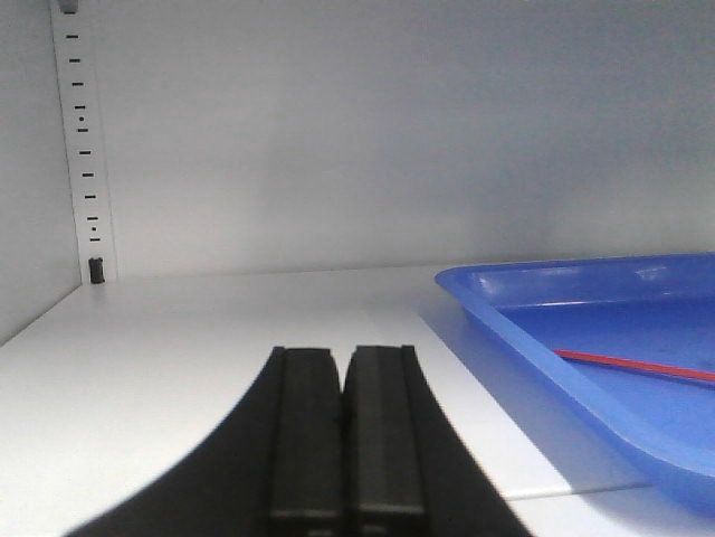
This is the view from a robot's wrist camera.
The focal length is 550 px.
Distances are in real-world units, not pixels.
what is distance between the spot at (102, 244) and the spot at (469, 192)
35.1 cm
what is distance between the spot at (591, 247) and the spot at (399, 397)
54.5 cm
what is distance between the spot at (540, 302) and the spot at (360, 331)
13.6 cm
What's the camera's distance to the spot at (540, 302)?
39.9 cm
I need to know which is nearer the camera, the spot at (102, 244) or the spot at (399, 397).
The spot at (399, 397)
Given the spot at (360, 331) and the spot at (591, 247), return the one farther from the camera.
The spot at (591, 247)
